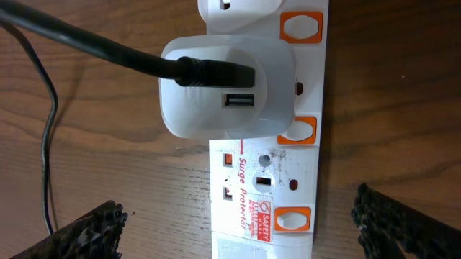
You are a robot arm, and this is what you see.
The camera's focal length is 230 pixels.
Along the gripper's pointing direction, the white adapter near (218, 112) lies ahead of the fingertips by 2.6cm.
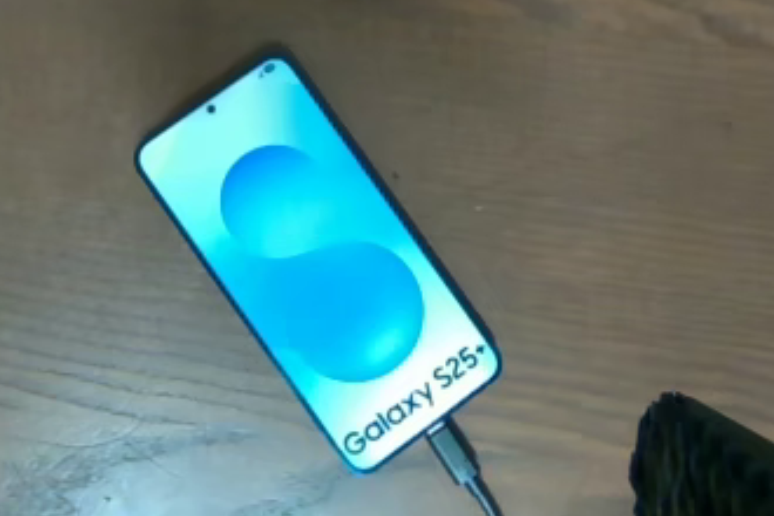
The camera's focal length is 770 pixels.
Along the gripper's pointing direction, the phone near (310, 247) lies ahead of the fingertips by 18.5cm.
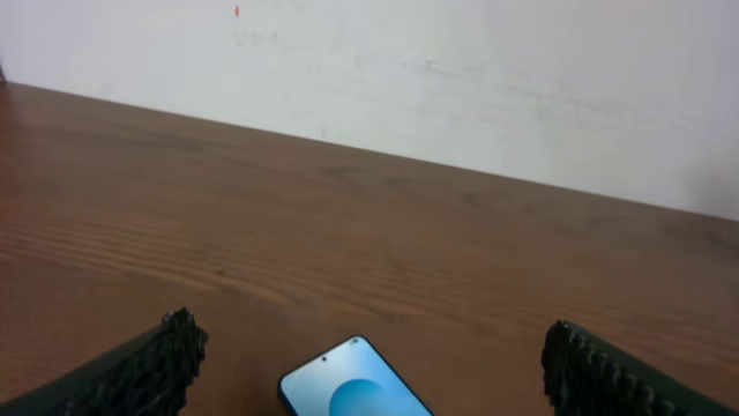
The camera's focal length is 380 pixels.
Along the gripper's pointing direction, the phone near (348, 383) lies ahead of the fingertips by 10.5cm.
